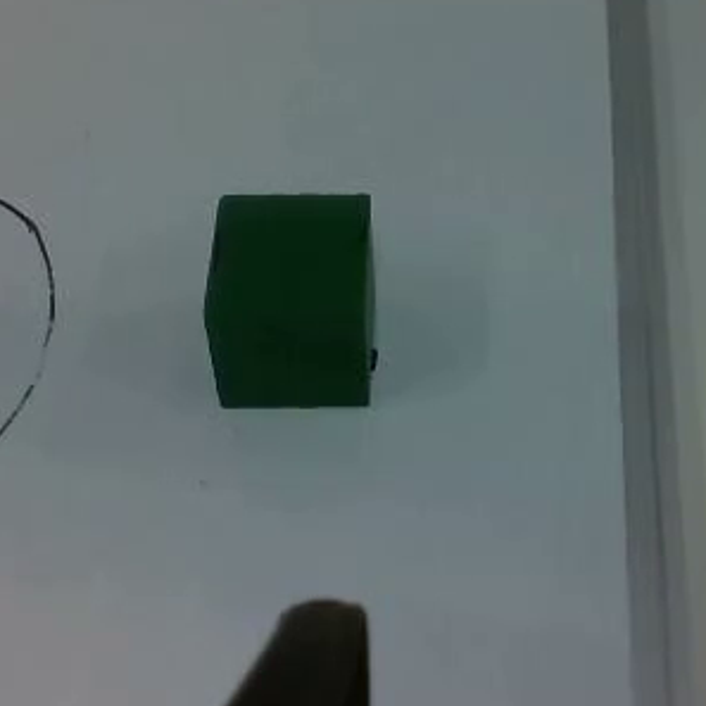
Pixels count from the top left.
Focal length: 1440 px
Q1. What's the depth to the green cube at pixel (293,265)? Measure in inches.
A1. 17.6 in

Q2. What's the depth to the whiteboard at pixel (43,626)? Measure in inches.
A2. 16.7 in

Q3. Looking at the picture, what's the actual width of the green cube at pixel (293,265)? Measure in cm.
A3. 5.0 cm

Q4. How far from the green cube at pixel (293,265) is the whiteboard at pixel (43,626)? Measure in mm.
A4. 129 mm

